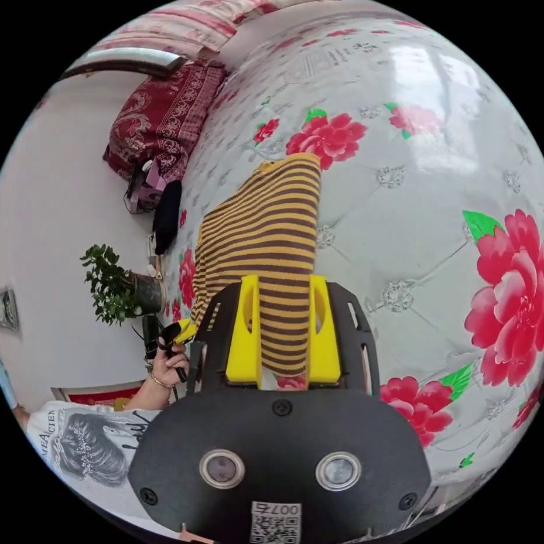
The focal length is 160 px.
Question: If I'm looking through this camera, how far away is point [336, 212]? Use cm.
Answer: The distance from the camera to point [336, 212] is 17.2cm.

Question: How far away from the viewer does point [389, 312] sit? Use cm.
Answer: Point [389, 312] lies at roughly 12.8cm from the camera.

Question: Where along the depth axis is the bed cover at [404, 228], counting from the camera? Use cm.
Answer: Measured from the camera, the bed cover at [404, 228] is 12.0cm away.

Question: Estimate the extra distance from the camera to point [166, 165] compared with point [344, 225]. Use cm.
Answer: From the camera, point [166, 165] is more distant than point [344, 225] by 47.6cm.

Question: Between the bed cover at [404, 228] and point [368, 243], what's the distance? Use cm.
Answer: Straight-line distance, the bed cover at [404, 228] to point [368, 243]: 4.0cm.

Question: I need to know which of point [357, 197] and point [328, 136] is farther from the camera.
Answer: Between point [357, 197] and point [328, 136], the more distant from the lens is point [328, 136].

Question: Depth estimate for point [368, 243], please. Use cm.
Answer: Looking through the camera, point [368, 243] is about 14.7cm away.

